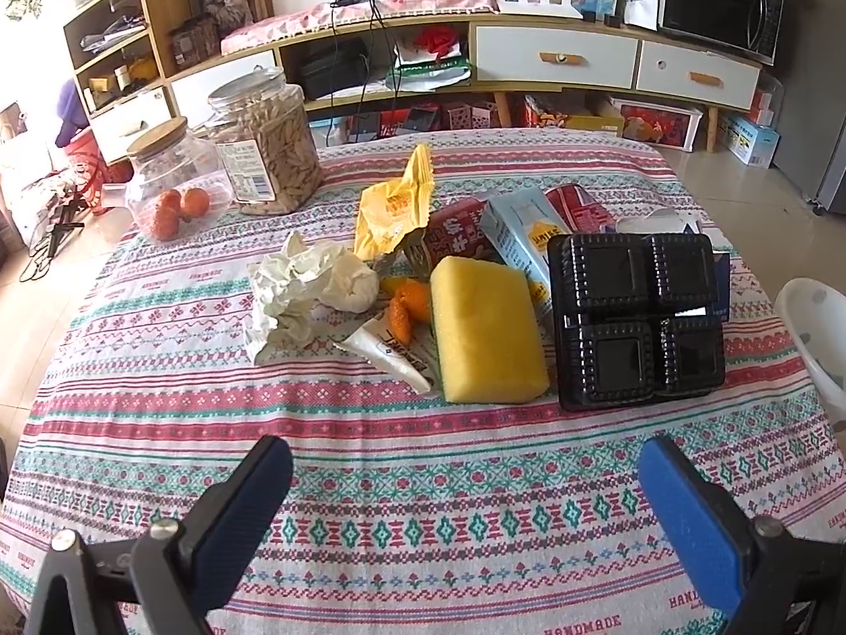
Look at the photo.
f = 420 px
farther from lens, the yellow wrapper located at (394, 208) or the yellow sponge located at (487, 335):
yellow wrapper
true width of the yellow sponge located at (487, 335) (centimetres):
6.3
